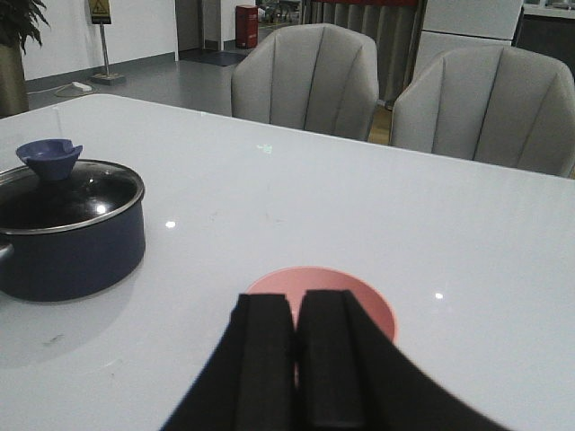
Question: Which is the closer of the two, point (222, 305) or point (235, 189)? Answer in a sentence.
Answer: Point (222, 305) sits closer.

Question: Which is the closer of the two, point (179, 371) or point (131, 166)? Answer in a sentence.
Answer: Point (179, 371) sits closer.

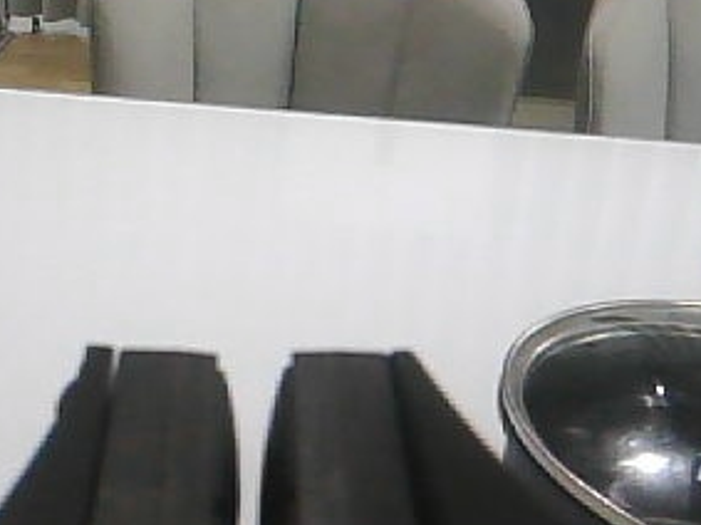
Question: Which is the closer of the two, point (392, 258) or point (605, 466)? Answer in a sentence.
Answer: Point (605, 466) sits closer.

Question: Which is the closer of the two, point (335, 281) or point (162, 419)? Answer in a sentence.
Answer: Point (162, 419) sits closer.

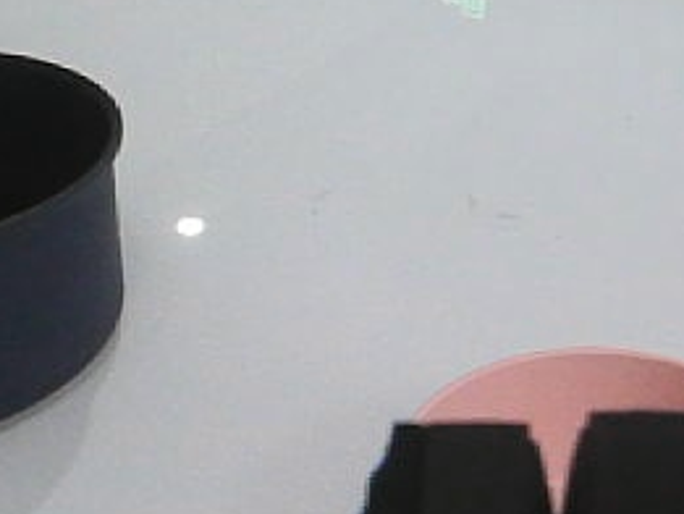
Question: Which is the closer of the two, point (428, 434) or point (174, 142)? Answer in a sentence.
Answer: Point (428, 434) sits closer.

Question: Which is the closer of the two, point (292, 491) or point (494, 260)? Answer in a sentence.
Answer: Point (292, 491) sits closer.

